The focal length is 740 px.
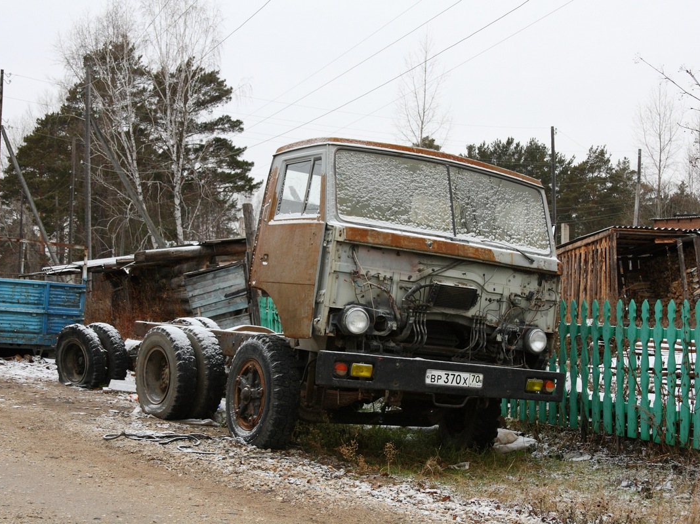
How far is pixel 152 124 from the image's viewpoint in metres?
29.8

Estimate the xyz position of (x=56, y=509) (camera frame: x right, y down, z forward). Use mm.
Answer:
(-1612, 1361, 4090)

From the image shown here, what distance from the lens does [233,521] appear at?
4093 millimetres

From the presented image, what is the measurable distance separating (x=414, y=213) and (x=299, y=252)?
1.01 metres

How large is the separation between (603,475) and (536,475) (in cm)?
60

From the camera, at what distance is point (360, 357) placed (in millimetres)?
5328

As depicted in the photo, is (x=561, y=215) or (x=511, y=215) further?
(x=561, y=215)

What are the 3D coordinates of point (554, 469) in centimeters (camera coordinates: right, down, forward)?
(172, 176, 627)

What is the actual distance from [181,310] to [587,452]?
45.5 feet

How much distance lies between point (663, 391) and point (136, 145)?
28.5 metres

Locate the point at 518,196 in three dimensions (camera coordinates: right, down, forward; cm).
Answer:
(157, -62, 692)

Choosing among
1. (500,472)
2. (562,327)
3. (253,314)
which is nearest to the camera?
(500,472)

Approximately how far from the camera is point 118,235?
44975 mm

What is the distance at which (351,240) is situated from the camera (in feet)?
18.3

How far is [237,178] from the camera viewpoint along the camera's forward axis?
35.8 meters

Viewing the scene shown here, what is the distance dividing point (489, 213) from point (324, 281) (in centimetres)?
181

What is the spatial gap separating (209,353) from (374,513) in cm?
356

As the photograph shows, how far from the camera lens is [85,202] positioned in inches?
1064

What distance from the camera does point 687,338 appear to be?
631 centimetres

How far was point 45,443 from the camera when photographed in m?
6.10

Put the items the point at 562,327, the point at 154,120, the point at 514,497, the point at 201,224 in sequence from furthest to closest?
the point at 201,224 > the point at 154,120 > the point at 562,327 > the point at 514,497

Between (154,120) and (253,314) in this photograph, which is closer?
(253,314)

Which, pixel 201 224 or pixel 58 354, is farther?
pixel 201 224
